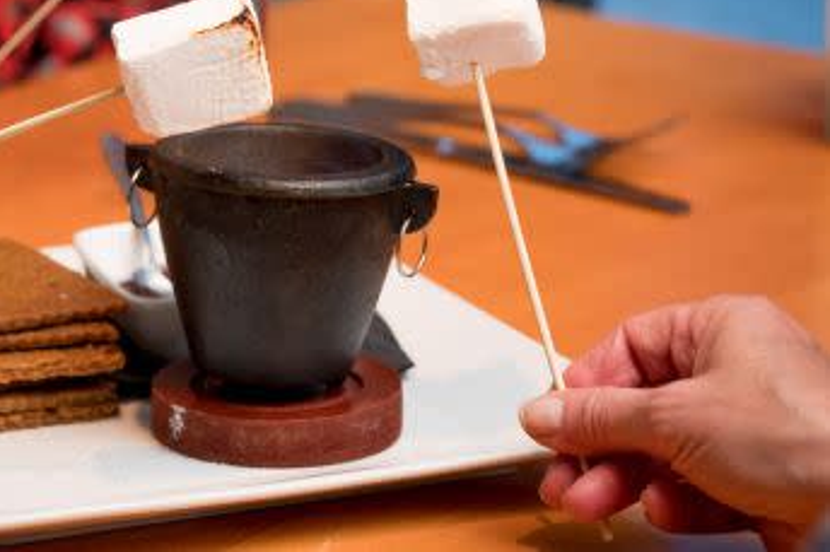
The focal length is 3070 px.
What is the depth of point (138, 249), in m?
1.240
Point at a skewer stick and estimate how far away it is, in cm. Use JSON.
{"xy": [522, 251], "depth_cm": 104.8}
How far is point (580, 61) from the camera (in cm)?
173.4
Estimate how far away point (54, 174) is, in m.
1.472
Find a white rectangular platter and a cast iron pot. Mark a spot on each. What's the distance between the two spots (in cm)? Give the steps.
White rectangular platter: pixel (124, 444), depth ≈ 109.6 cm
Cast iron pot: pixel (281, 247), depth ≈ 105.9 cm
Offset across the image ≈ 9.0 cm
Depth offset = 109.6 - 105.9 = 3.7 cm
Straight-line distance = sqrt(offset across the image^2 + depth offset^2) = sqrt(9.0^2 + 3.7^2) = 9.7 cm
